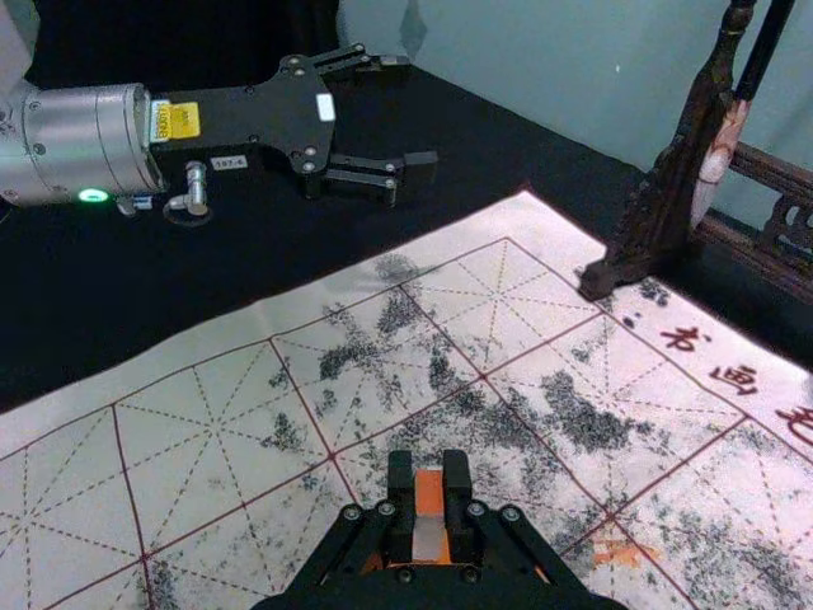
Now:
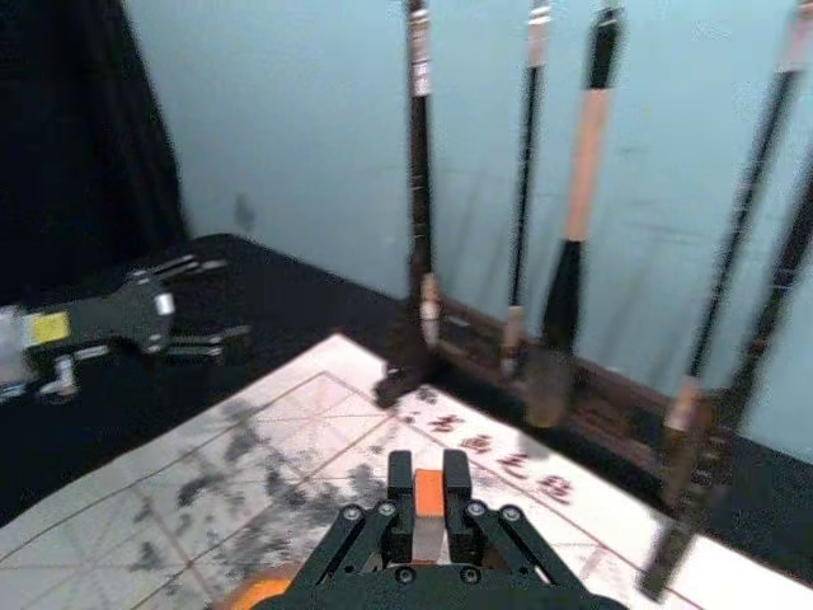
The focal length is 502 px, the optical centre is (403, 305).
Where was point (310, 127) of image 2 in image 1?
out of view
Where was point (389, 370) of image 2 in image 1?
[611, 249]
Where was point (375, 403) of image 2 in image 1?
[578, 292]
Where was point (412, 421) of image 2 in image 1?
[633, 325]
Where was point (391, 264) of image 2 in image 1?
[609, 103]
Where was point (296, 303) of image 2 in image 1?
[471, 145]
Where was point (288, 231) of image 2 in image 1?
[467, 53]
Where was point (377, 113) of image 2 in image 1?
out of view
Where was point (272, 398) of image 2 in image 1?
[440, 261]
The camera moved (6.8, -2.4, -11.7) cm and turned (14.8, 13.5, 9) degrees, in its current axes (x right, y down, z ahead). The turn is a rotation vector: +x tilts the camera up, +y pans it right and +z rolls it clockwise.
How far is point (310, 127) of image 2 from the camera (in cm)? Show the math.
Match in image 1: out of view, so can't triangulate
Estimated depth: about 62.9 cm
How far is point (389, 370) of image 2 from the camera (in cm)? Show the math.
Match in image 1: (611, 249)
Lens distortion: small
Without the rotation = (611, 249) rotated by (-14.8, -13.5, -9) degrees = (482, 358)
Disparity in x = 482 - 389 = 93 px
Pixels from centre = 482 - 403 = 79 px
Depth = (focal length * move right - pixels from centre * move ahead) / disparity = (502 * 6.8 - 79 * (-11.7)) / 93 = (3413.6 - (-924.3)) / 93 = 4337.9 / 93 = 46.6 cm
